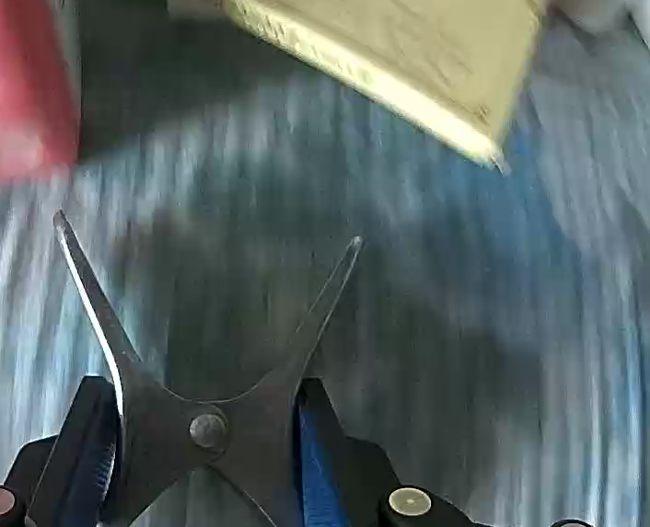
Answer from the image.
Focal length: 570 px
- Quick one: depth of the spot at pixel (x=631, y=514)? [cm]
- Approx. 16.3 centimetres.
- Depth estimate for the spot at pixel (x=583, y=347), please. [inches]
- Approx. 7.0 inches.
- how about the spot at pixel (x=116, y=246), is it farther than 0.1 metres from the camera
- Yes.
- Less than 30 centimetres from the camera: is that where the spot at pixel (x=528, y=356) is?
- Yes.
